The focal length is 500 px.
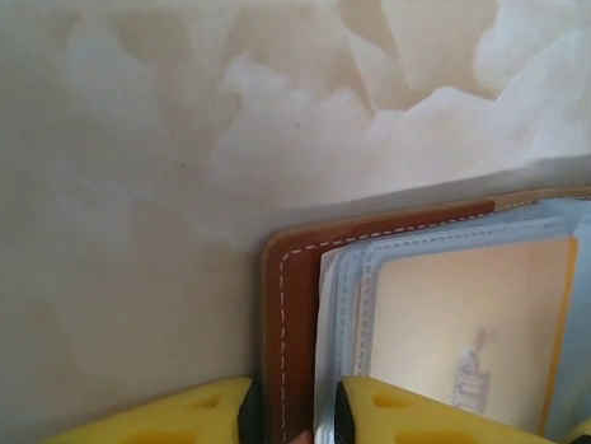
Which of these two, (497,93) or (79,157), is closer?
(79,157)

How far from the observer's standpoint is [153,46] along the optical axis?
6.7 cm

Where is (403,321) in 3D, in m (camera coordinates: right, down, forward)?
(0.021, 0.019, 0.098)

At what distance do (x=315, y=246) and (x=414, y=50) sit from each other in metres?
0.041

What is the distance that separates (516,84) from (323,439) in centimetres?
8.6

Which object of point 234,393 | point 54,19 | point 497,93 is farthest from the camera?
point 497,93

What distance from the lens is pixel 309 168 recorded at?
86 mm

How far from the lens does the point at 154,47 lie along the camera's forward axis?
6.7 cm

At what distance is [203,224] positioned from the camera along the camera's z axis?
78mm

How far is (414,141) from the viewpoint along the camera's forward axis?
0.098 meters

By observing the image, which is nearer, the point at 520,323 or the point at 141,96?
the point at 141,96

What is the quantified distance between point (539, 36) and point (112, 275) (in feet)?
0.334

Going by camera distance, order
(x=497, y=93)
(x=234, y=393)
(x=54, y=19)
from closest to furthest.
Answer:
(x=54, y=19) → (x=234, y=393) → (x=497, y=93)

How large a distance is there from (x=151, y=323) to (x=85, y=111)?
0.110 ft

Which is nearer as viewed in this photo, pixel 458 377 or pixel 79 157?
pixel 79 157

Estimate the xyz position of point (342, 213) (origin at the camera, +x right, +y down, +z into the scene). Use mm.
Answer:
(9, -2, 93)

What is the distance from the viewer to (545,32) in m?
0.111

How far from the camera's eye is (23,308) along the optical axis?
67 mm

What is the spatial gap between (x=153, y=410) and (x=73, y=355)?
0.047 ft

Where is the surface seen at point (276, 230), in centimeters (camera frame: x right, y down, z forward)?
(-0.3, 0.2, 8.6)

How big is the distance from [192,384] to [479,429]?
0.046 m

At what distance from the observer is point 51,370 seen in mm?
71

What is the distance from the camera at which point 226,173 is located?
0.255 feet
